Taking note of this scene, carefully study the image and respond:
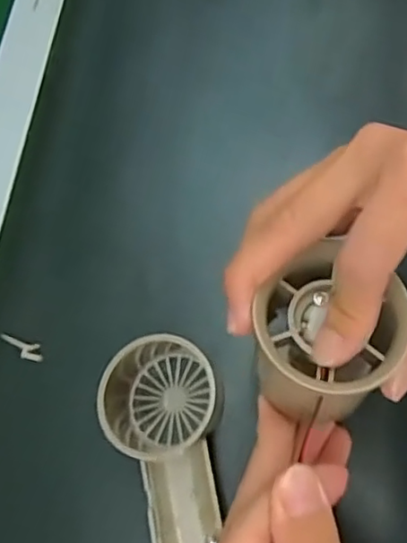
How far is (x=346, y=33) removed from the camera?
426mm

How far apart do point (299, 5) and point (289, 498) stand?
37.3 cm

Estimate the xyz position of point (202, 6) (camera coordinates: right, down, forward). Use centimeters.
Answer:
(-0.1, -21.4, 44.3)

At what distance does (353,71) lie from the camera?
424 mm

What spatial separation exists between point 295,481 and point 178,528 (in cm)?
13.8

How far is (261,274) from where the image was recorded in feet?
0.680

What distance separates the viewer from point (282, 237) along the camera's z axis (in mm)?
203

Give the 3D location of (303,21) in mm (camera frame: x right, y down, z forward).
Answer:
(80, -202, 434)

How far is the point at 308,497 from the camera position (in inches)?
8.01

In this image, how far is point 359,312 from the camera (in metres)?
0.195

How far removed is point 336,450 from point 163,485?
0.120 meters

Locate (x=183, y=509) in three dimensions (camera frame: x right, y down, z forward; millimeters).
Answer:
(-7, 117, 327)

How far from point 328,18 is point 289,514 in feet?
1.207

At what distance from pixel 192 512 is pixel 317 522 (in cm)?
13.6

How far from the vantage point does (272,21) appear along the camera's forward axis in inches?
17.21

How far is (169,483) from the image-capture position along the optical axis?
331mm

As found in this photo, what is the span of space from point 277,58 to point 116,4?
0.431ft

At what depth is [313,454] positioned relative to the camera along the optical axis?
23.9 centimetres
